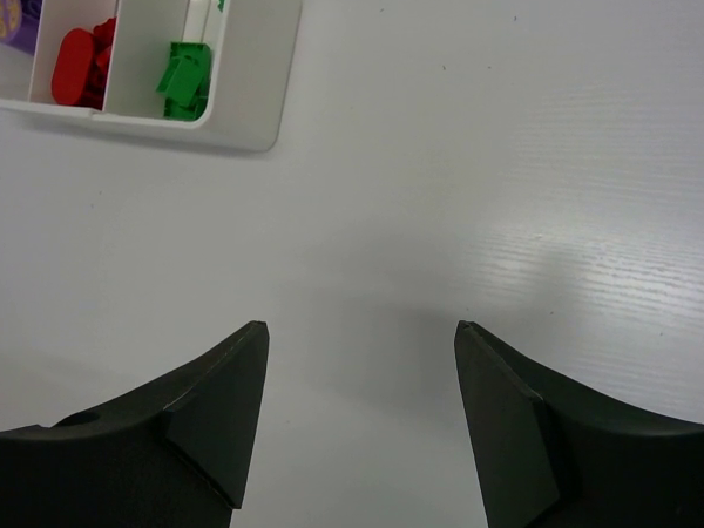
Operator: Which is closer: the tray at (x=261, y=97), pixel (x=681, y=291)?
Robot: pixel (x=681, y=291)
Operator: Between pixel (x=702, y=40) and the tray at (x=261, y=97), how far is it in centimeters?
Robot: 27.7 cm
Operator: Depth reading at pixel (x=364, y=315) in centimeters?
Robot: 33.5 cm
